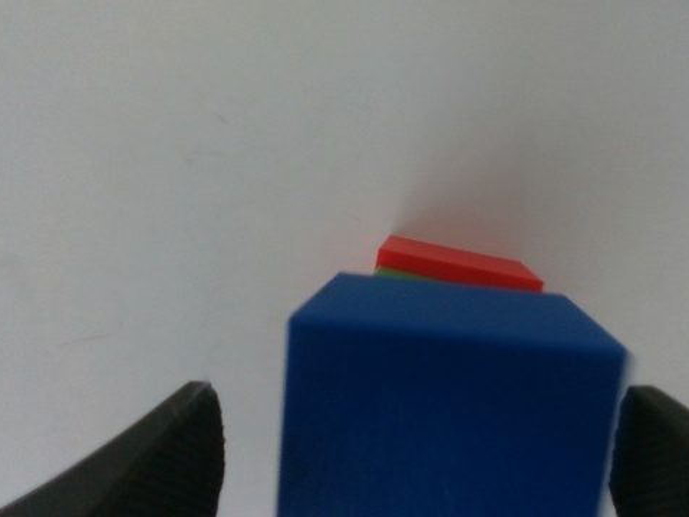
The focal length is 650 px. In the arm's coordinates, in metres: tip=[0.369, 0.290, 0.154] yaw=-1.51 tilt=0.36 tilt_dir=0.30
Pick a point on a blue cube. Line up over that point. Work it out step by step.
Blue cube: pixel (454, 379)
Spot straight below the gripper: (412, 436)
Error right in the image: about 0.008 m
Error up in the image: about 0.011 m
Image right, in the arm's axes = (cos(yaw), sin(yaw)) = (cos(-1.51), sin(-1.51)) = (0.061, -0.998)
Image up, in the arm's axes = (-sin(yaw), cos(yaw)) = (0.998, 0.061)
Move = error right * image right + error up * image up = 0.008 * (0.061, -0.998) + 0.011 * (0.998, 0.061) = (0.011, -0.007) m
New position = tip + move = (0.369, 0.290) + (0.011, -0.007) = (0.380, 0.283) m
Length of the move = sqrt(0.011^2 + (-0.007)^2) = 0.013 m
Lined up before the move (within 0.02 m)? 0.013 < 0.02, so yes
